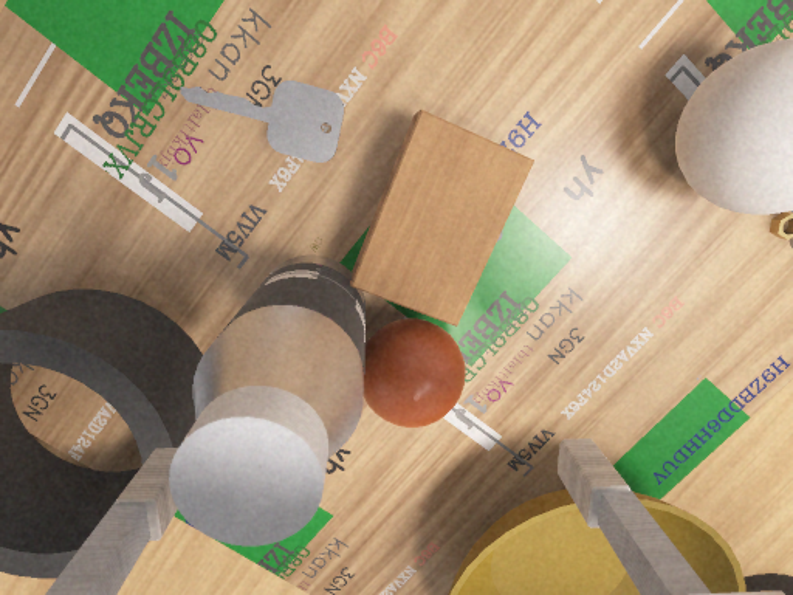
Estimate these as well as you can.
Q: How far left or right of the fingertips is the ball near (412, 372)? Tell me briefly.
A: Best guess: 1.3 cm right.
Q: Looking at the image, is the roll of tape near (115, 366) situated on the gripper's left or right? Answer in a sentence.
A: The answer is left.
Q: How much more forward travel do the fingers need to be level with the block? Tell me briefly.
A: 4.6 cm more.
Q: how far ahead of the gripper tips is the key near (287, 116) along its axis
Tell me briefly.
A: The key near (287, 116): 6.9 cm.
Q: What planar nudge makes the fingers point straight at the ball near (742, 132)? Tell me briefly.
A: 11.4 cm right and 9.4 cm up in the gripper frame.
Q: To center the gripper on the nut, go left or right? Tell me briefly.
A: Right, I think.
